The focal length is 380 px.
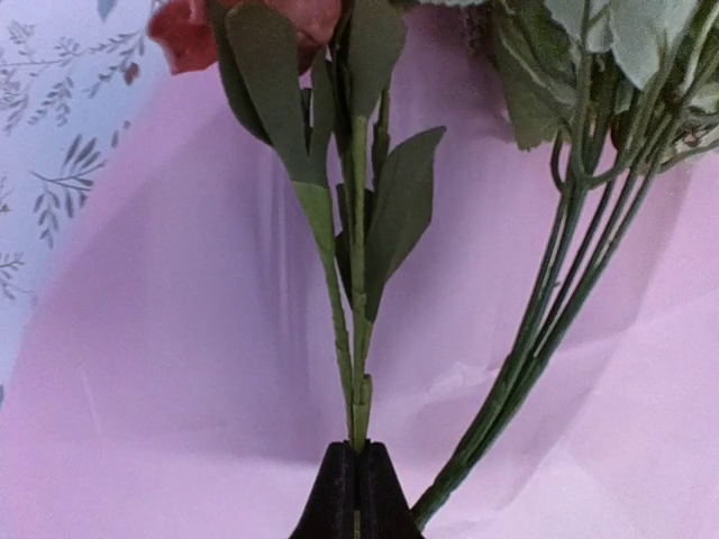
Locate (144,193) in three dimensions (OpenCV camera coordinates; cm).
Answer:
(-7.5, -2.5, 12.1)

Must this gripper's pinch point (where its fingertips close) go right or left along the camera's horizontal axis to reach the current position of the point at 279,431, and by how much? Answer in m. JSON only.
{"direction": "left", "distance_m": 0.025}

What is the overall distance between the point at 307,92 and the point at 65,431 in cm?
15.8

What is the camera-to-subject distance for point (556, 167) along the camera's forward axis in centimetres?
11.4

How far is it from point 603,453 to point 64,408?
21.2 centimetres

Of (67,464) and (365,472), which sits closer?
(365,472)

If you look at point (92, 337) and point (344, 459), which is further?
point (92, 337)

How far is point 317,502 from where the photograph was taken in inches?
2.55

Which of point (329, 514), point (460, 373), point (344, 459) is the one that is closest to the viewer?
point (329, 514)

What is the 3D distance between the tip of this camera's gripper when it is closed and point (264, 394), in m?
0.04

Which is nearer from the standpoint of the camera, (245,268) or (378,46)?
(378,46)

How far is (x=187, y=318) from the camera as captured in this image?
4.65 inches

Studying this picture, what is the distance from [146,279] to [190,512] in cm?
8.9

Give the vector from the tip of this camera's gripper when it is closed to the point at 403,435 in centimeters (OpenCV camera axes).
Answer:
(1.5, 0.3, 2.1)

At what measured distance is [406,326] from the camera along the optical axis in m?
0.12

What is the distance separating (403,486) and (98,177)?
15.8cm

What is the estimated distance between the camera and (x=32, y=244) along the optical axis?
0.398 feet

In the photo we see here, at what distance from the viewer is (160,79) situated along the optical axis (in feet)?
0.40

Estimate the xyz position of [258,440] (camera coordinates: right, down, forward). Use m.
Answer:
(-0.032, 0.059, 0.116)

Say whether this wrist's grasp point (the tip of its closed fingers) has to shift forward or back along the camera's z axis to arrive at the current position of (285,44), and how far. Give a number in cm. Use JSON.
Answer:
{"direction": "back", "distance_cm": 2.8}

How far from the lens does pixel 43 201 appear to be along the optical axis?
0.12 m

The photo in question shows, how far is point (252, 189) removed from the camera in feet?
0.39

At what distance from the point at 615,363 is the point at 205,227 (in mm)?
150

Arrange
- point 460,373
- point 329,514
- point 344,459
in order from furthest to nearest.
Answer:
point 460,373 > point 344,459 > point 329,514

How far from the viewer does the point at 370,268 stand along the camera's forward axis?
0.288ft

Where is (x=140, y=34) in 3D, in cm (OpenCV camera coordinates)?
(-9.1, -9.8, 12.5)

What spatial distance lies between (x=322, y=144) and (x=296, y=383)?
0.246 feet
